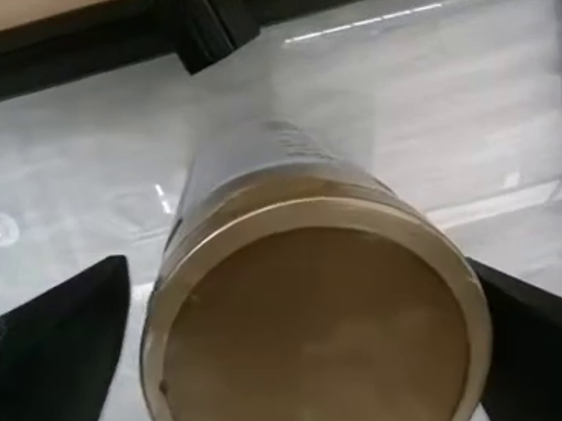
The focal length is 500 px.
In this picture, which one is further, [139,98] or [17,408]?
[139,98]

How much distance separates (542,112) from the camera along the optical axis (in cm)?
19.3

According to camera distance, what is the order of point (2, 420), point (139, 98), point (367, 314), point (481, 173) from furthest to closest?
point (481, 173), point (139, 98), point (367, 314), point (2, 420)

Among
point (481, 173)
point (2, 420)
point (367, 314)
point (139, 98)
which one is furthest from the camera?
point (481, 173)

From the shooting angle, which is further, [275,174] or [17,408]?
[275,174]

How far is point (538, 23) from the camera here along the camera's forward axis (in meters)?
0.18

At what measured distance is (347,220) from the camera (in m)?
0.07

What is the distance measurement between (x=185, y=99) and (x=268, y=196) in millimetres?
112

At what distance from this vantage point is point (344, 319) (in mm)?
80

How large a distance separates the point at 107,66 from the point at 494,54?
0.14m

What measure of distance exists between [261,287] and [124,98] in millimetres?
123

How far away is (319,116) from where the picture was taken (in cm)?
18.5

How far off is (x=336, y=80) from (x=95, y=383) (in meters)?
0.14

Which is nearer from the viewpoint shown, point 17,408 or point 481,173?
point 17,408

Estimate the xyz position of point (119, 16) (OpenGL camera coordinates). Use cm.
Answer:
(-5.1, 6.2, -15.2)

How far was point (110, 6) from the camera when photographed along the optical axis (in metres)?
0.15

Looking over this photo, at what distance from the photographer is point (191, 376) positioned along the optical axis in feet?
0.26

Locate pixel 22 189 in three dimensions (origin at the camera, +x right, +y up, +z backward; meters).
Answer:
(-0.098, 0.008, -0.181)

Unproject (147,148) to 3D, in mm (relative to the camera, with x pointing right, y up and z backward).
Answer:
(-50, 23, -182)

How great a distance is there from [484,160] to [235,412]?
153 mm

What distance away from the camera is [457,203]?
201 mm

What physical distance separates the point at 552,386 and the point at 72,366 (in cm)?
7.3

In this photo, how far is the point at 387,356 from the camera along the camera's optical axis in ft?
0.27
